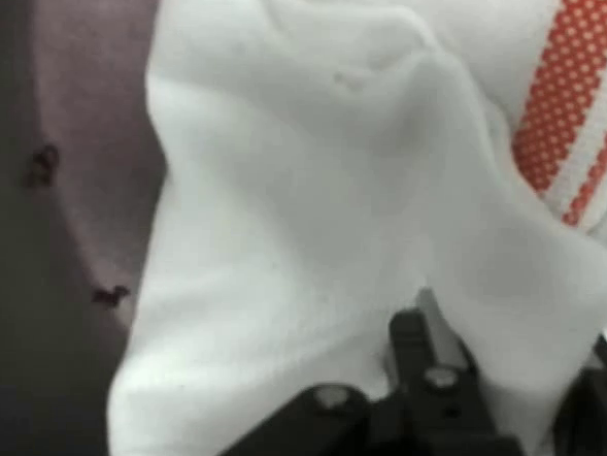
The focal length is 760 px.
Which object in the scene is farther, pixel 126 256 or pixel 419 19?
pixel 126 256

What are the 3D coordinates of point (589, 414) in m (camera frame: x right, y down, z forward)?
(0.048, 0.031, 0.123)

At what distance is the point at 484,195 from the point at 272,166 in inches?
1.67

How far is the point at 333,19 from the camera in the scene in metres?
0.145

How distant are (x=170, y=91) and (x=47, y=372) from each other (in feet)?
0.260

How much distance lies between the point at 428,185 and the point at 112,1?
76mm

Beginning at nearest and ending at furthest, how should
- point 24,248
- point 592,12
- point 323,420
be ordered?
point 323,420 < point 592,12 < point 24,248

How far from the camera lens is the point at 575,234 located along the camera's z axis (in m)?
0.129

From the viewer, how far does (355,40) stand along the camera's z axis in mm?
145

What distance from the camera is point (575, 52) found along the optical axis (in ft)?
0.466

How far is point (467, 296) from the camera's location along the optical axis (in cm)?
13.8

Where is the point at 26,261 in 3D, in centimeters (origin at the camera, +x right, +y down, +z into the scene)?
(-6.3, 0.8, 17.6)

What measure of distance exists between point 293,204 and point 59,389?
0.260ft

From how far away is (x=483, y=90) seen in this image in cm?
14.6

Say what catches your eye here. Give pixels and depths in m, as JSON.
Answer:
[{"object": "towel", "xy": [275, 229], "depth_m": 0.153}]

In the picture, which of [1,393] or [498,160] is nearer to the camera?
[498,160]

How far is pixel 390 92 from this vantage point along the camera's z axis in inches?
5.61

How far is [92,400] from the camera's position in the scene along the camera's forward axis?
188mm
